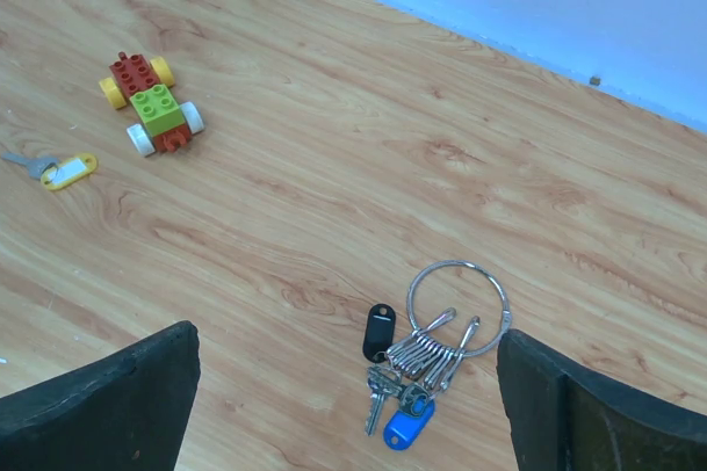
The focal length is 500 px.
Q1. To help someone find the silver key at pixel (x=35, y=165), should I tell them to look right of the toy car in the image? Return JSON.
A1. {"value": "no"}

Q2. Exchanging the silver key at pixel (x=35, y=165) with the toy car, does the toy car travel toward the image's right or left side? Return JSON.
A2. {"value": "left"}

